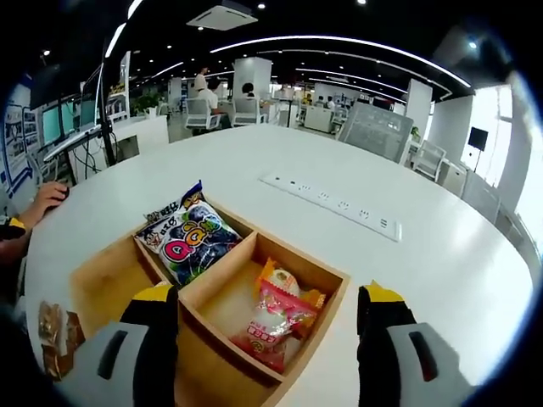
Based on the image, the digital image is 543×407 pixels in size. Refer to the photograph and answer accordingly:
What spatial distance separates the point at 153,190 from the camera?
1.003 feet

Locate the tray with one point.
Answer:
(334,292)

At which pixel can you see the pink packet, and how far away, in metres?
[276, 322], 0.110 metres

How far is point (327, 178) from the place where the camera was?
0.402m

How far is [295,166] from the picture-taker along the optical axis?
441 millimetres

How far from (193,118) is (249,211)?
3.021 m

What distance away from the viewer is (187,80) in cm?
419.5

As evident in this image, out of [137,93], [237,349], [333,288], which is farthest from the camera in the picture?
[137,93]

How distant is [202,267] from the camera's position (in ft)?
0.493

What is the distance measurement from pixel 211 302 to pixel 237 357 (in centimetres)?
6.6

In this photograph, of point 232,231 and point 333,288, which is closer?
point 333,288

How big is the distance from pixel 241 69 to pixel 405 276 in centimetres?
562.7

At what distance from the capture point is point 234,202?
11.57 inches

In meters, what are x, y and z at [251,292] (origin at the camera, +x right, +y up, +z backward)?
(-0.016, -0.084, -0.162)

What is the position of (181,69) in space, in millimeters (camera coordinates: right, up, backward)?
(-2677, 4280, -3860)

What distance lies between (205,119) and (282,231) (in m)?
2.947

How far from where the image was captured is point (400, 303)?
6.4 cm

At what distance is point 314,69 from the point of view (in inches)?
168.65

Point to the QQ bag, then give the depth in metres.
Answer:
(187, 245), 0.154 metres

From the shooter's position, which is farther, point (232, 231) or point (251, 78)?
point (251, 78)
